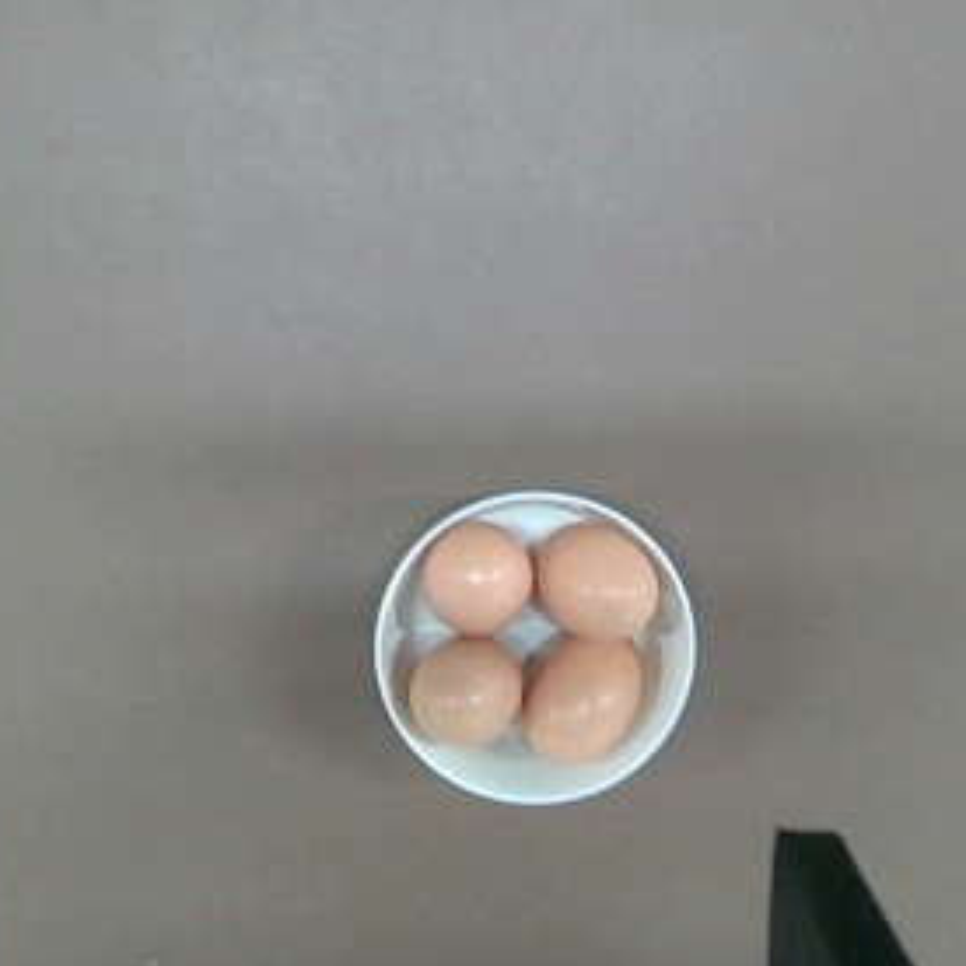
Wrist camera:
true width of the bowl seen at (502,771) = 4.7 in
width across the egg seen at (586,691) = 1.6 in
